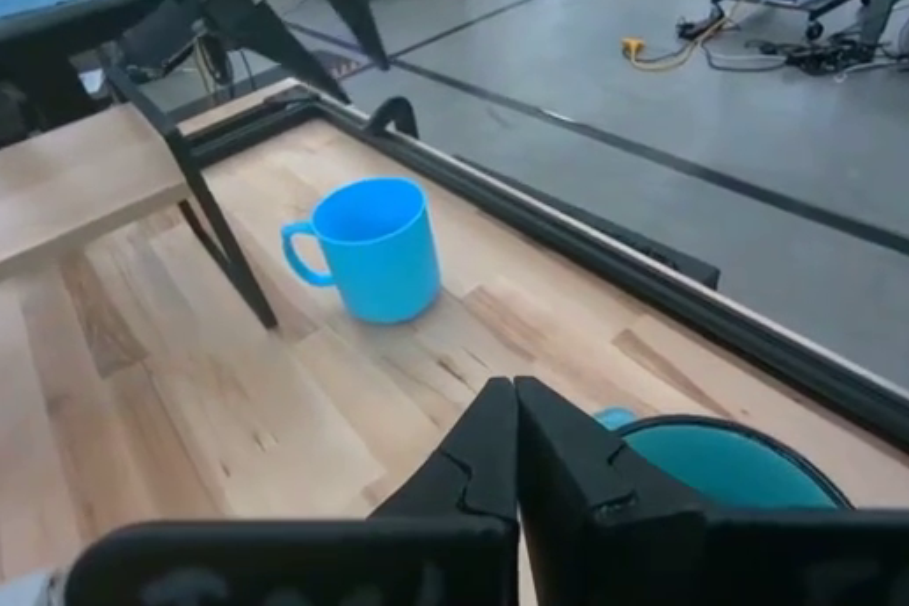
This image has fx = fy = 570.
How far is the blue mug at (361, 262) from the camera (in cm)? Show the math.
True size ≈ 11.1 cm
Edge pixels: (347, 185), (373, 323)
Size in pixels = √((373 - 347)² + (323 - 185)²) = 140 px
Depth = focal length × true size / size in pixels = 570 × 11.1 / 140 = 45.2 cm
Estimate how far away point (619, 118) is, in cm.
239.3
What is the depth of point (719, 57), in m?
2.660
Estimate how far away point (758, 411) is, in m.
0.350
